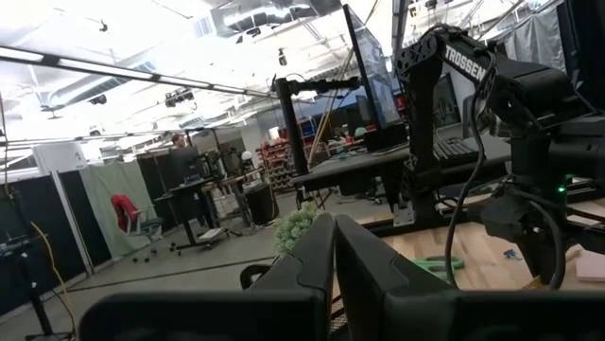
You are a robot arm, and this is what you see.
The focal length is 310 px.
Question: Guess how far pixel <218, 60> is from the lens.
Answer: 459.0 cm.

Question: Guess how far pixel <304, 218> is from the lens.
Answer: 63.8 cm.

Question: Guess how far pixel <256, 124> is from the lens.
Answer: 470.5 cm.

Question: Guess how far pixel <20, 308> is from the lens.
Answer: 302.4 cm.

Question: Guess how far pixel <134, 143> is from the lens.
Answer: 462.1 cm.

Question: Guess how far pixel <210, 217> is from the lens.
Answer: 409.6 cm.

